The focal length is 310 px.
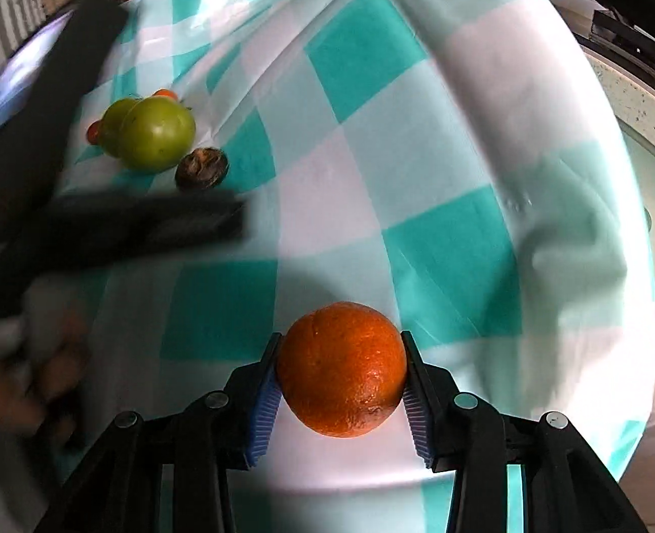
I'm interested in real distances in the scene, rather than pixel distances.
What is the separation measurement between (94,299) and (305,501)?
17.4 centimetres

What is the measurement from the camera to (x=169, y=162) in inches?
8.68

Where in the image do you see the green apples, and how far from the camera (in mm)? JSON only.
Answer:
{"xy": [155, 132], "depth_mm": 200}

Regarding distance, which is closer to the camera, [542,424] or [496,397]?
[542,424]

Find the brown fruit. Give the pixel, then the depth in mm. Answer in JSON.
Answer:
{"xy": [201, 168], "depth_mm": 197}

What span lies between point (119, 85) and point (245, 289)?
1.361ft

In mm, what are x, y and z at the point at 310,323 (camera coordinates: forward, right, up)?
(101, -6, -19)

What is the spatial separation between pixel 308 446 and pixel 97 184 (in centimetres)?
30.6

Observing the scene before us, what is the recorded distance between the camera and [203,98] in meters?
0.257

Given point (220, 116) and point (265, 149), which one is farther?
point (220, 116)

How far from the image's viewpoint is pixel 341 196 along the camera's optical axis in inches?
6.87

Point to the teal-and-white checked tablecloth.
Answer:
(441, 142)

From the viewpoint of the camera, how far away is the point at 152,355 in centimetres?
14.3

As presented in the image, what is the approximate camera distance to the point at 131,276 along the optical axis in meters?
0.176

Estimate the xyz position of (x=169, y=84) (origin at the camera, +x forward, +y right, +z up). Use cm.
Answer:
(33.6, -21.9, 24.7)

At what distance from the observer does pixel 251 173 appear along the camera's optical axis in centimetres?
21.0

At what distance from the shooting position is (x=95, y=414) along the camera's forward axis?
0.392ft

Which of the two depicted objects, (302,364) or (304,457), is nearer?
(302,364)

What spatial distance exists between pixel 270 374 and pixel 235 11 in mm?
450

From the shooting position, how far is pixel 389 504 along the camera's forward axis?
0.102 m
